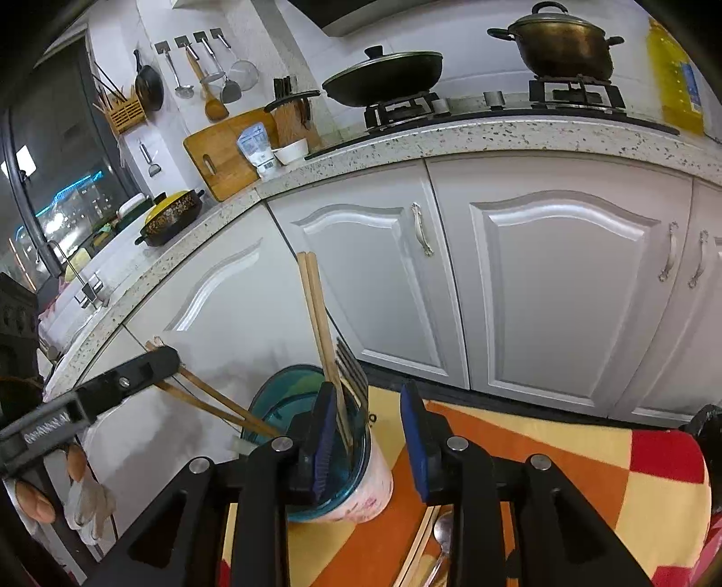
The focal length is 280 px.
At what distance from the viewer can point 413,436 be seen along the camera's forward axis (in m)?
0.091

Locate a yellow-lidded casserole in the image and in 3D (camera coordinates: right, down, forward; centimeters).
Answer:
[173,211], at (-61.1, -34.9, 69.2)

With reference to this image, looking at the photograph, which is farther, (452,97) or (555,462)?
(452,97)

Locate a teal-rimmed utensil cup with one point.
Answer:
[336, 470]

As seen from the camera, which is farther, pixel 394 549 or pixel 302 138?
pixel 302 138

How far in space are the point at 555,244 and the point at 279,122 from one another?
3.172 ft

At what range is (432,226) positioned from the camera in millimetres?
467

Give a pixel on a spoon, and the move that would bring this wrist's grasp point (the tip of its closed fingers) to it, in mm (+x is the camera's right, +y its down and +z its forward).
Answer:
(445, 537), offset (72, 158, 57)

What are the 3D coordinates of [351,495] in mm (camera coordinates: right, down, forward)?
(-8, 121, 165)

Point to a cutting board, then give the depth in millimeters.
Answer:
(221,158), 739 millimeters

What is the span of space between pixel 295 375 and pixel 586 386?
0.667 metres

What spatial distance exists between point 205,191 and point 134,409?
0.805m

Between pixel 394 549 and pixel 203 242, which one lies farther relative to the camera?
pixel 203 242

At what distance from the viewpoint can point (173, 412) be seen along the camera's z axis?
53.2 centimetres

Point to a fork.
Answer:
[349,366]

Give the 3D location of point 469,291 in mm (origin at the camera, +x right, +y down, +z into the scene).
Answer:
(212, -59, 530)

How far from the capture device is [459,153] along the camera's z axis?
1.112 feet

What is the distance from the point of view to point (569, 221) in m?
0.312

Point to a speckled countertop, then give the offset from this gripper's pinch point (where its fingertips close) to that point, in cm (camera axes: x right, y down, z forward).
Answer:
(451, 140), offset (11.9, -28.4, 18.1)

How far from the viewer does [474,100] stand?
24.56 inches

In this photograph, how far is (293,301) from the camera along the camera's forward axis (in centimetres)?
79.6

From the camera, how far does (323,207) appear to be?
0.572 m

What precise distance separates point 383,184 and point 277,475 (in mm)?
482
